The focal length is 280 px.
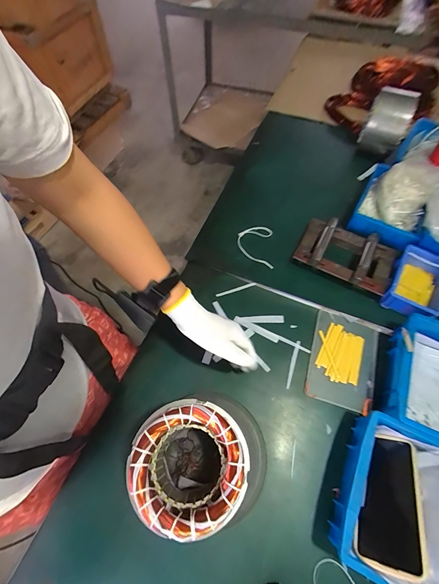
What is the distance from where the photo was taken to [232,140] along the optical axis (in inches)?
68.48

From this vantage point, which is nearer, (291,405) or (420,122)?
(291,405)

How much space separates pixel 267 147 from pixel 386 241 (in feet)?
2.500

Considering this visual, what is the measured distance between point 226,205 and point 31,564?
0.768 m

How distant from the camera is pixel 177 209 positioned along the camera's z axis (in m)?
1.927

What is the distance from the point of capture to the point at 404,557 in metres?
0.350

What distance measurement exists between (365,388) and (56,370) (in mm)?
510

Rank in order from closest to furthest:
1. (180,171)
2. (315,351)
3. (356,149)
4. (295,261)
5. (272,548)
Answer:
(272,548) → (315,351) → (295,261) → (356,149) → (180,171)

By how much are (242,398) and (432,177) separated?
0.603 meters

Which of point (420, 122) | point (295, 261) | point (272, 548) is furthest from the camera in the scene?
point (420, 122)

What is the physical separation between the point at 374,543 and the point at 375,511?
0.040 m

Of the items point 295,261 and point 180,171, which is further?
point 180,171

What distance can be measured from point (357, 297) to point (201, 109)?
1.923 m

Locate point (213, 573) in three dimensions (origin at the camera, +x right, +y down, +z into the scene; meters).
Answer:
(-0.009, 0.416, 0.418)

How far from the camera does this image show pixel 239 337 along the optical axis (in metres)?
0.455

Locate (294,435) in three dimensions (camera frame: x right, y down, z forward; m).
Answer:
(0.133, 0.253, 0.499)

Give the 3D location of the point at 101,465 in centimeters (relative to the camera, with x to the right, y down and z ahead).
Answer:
(-20.8, 30.5, 49.8)

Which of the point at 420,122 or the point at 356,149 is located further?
the point at 356,149

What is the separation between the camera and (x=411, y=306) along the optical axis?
54.9 centimetres

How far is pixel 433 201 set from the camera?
0.606 meters

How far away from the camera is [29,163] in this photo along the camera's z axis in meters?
0.251

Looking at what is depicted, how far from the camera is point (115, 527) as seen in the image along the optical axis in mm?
456

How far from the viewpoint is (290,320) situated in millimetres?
594
